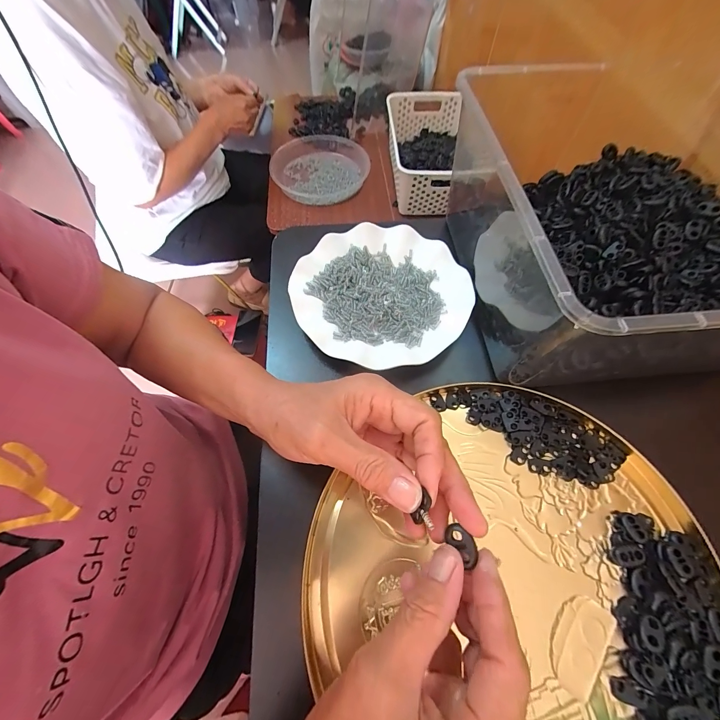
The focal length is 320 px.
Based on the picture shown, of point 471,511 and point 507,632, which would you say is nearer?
point 507,632

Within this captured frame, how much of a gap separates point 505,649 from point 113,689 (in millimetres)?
265

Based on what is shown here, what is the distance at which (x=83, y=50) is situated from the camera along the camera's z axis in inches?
20.96

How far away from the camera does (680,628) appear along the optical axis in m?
0.216

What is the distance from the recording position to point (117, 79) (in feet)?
1.898

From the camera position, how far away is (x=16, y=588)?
0.156 m

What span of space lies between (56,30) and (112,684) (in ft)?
2.830

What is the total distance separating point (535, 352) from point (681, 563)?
17.9 cm

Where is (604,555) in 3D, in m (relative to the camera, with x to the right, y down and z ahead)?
(0.188, 0.150, 0.243)

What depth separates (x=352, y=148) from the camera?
81.2 cm

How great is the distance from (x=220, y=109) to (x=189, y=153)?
13.0 centimetres

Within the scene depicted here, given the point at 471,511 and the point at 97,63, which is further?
the point at 97,63

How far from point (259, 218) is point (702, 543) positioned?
1.014 m

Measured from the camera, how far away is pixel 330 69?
1222 millimetres

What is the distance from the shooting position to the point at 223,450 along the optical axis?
0.374m

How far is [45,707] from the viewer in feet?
0.513

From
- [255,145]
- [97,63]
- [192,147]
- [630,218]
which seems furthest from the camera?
[255,145]

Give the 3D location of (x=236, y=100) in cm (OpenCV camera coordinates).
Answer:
(-28.8, -60.2, 73.4)

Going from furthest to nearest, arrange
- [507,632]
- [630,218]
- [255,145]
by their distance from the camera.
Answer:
[255,145]
[630,218]
[507,632]

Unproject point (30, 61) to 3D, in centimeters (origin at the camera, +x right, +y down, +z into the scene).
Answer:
(-54.0, -48.8, 51.6)

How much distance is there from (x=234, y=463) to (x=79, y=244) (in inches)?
10.38

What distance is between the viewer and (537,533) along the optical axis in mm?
248
